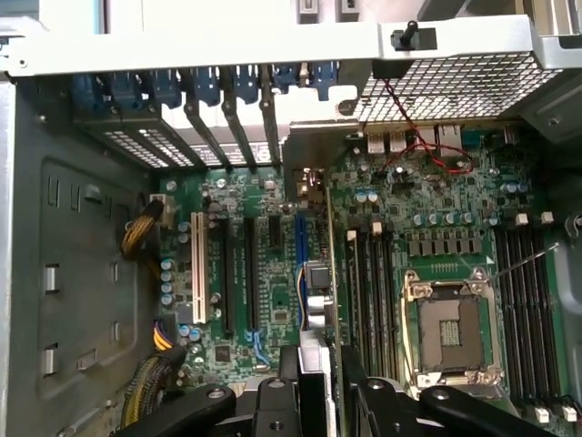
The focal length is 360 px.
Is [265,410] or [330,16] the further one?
[330,16]

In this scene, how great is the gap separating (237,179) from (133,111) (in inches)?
4.65

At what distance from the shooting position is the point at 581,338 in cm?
26.9

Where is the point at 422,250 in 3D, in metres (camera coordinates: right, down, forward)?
(0.106, 0.022, 0.287)

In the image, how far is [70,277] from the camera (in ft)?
0.611

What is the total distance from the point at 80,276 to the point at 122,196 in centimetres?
7.3

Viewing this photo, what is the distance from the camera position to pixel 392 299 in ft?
0.933

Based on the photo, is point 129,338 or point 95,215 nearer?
point 95,215

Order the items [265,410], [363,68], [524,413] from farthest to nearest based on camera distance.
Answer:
[524,413] > [363,68] > [265,410]

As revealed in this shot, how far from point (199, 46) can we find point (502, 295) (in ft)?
0.923

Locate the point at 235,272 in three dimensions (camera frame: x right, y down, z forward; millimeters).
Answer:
(-45, 40, 290)

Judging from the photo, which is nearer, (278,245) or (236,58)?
(236,58)

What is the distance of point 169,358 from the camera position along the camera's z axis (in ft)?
0.720

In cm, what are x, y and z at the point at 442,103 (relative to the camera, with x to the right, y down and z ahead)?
(10.1, -7.9, 23.5)

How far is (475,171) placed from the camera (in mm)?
298

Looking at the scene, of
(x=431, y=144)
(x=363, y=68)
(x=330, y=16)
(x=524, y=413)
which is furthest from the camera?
(x=330, y=16)

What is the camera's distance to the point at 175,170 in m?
0.298

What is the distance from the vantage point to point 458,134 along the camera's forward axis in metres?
0.271

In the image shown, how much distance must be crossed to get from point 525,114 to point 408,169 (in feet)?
0.284

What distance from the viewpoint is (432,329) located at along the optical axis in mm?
283

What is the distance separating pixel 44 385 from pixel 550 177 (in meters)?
0.365

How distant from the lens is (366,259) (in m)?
0.288

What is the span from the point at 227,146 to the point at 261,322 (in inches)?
5.50
